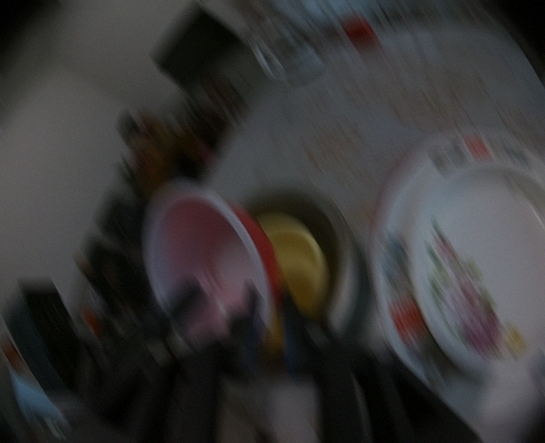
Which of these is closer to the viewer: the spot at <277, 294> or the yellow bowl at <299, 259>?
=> spot at <277, 294>
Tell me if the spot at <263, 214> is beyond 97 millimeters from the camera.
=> yes
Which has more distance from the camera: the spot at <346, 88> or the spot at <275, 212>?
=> spot at <346, 88>
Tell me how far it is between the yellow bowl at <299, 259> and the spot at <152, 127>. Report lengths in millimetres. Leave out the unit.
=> 3377
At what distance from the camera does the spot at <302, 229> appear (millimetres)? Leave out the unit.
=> 168
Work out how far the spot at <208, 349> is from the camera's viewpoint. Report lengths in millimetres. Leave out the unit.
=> 68
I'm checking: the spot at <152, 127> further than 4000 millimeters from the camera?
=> no
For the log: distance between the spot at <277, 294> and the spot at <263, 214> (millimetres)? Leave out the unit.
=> 119
